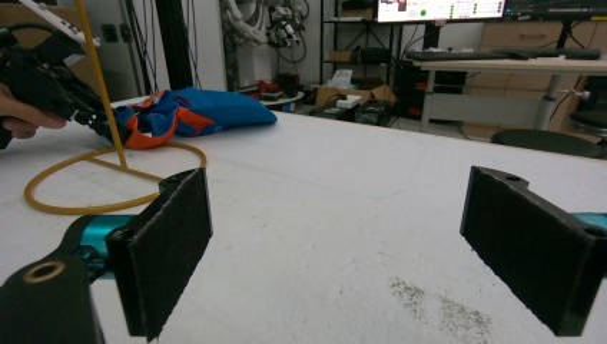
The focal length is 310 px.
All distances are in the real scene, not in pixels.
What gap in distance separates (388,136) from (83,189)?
34.4cm

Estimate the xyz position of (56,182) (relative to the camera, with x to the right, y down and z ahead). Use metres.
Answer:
(-0.236, 0.011, 0.296)

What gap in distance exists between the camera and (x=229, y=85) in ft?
9.658

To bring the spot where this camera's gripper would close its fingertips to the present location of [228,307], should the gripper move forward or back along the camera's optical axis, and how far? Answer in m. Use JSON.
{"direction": "forward", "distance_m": 0.050}

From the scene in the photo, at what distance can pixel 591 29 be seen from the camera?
5.899ft

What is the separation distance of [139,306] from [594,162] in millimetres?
437

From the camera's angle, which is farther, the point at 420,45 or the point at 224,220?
the point at 420,45

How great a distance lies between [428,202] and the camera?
257 mm

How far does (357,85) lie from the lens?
2721 mm

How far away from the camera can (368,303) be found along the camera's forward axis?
0.539 ft

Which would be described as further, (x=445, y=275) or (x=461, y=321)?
(x=445, y=275)

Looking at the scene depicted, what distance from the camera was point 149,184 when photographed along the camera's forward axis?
292mm

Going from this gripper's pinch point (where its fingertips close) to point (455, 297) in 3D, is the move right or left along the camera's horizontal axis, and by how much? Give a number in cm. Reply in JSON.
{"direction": "right", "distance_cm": 7.4}

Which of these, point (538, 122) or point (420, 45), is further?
point (420, 45)

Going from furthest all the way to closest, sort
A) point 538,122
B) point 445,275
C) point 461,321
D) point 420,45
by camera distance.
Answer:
point 420,45
point 538,122
point 445,275
point 461,321

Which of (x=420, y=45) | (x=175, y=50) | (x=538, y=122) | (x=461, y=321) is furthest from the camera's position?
(x=420, y=45)

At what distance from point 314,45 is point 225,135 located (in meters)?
3.004

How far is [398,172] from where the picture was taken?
309 mm

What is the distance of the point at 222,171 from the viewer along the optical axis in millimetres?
318

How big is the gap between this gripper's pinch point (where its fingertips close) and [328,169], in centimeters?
20.6

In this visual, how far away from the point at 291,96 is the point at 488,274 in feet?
8.328

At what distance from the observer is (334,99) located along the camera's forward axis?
1814 mm

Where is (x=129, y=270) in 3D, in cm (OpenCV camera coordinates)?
(-3.5, 2.0, 6.2)

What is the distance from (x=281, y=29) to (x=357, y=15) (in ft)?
2.395

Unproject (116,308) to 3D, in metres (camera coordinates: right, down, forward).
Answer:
(-0.098, 0.072, 0.162)

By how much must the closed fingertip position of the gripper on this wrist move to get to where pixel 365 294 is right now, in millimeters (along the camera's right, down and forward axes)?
(25, 61, 57)

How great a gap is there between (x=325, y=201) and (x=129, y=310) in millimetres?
203
